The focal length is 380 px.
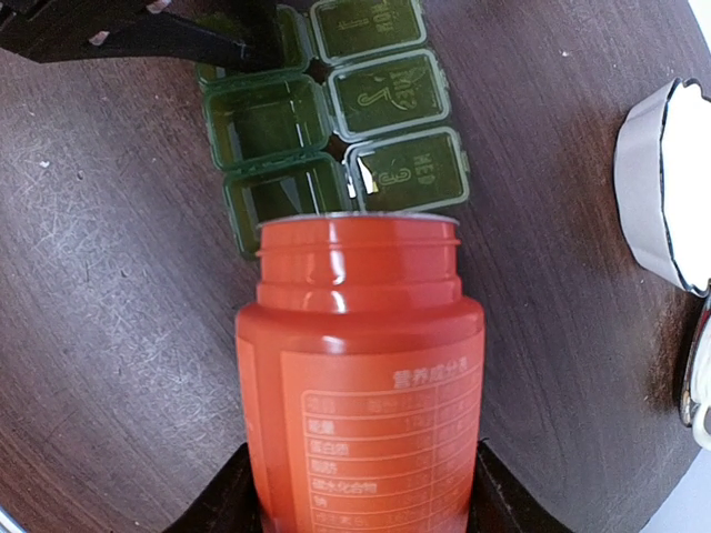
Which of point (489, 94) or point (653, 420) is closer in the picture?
point (489, 94)

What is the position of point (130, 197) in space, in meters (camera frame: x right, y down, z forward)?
(-0.087, -0.025, 0.123)

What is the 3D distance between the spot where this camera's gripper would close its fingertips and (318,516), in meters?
0.035

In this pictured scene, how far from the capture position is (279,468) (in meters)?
0.063

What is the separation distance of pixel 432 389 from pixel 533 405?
169 mm

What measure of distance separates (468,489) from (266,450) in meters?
0.045

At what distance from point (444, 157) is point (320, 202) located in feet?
0.149

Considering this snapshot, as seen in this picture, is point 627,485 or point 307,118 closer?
point 307,118

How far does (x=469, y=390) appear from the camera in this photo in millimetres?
68

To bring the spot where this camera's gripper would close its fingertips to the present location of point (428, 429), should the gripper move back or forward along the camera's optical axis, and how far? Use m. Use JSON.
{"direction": "back", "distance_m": 0.031}

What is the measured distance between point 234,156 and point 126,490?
0.158m

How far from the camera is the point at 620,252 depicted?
0.661 ft

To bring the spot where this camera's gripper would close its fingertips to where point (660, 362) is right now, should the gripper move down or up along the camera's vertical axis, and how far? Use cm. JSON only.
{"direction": "down", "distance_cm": 2.7}

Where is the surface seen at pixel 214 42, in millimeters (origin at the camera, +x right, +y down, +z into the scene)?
(-44, -67, 95)

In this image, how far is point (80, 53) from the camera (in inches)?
2.57

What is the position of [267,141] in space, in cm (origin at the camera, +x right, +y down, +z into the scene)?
(-3.2, -4.2, 12.2)

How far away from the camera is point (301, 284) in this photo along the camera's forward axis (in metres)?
0.065

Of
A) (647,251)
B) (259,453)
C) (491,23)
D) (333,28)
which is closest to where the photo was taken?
(259,453)

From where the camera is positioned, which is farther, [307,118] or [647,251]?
[647,251]

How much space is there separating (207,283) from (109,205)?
50mm

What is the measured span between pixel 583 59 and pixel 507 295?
0.510 feet

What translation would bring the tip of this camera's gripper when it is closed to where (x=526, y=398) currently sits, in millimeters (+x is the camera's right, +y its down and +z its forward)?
(91, 21, 97)

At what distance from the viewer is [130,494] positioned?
0.132 meters

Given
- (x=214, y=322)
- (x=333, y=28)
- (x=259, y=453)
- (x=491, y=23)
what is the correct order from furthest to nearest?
(x=491, y=23), (x=214, y=322), (x=333, y=28), (x=259, y=453)

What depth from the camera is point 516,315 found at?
179mm

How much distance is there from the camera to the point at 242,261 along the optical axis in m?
0.139

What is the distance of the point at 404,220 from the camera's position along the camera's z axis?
0.064 m
